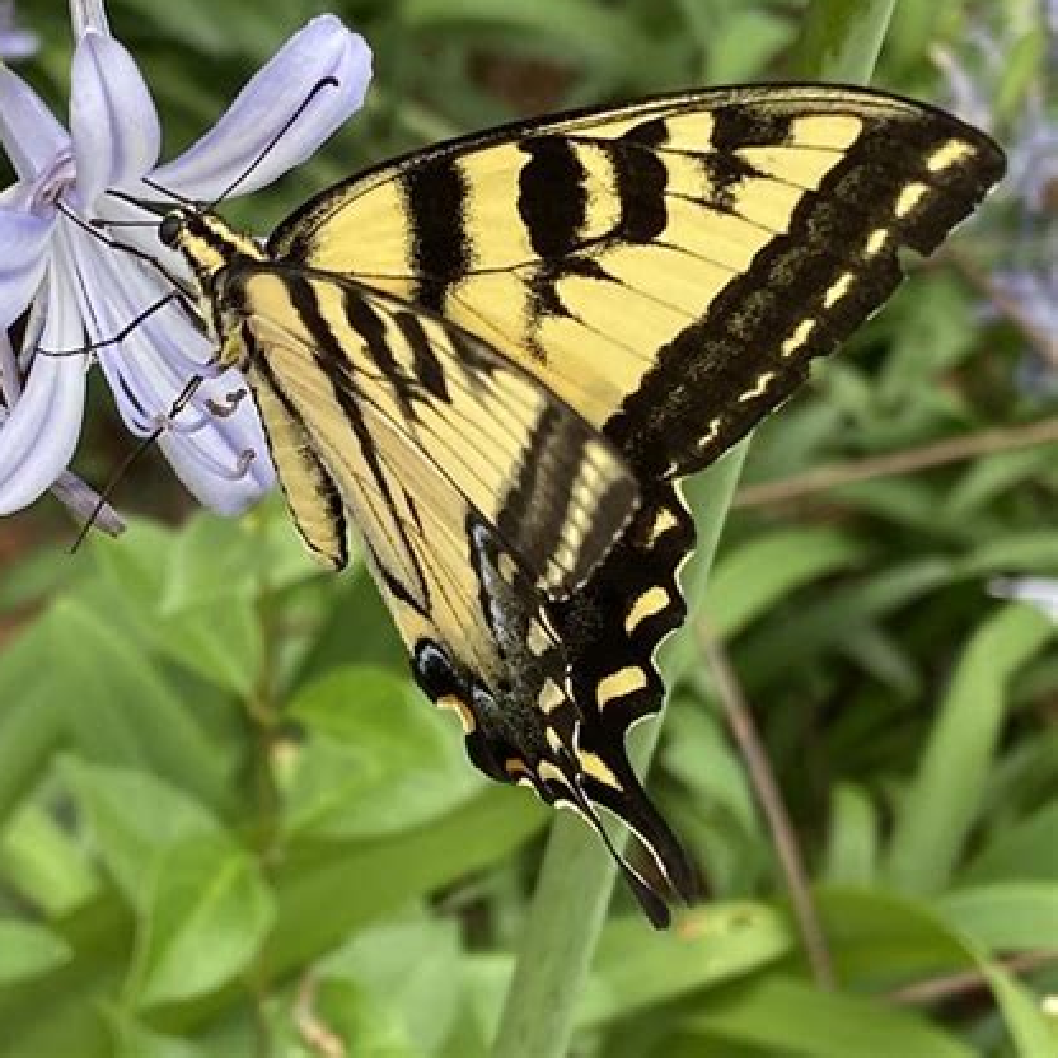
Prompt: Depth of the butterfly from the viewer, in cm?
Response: approximately 22.8 cm

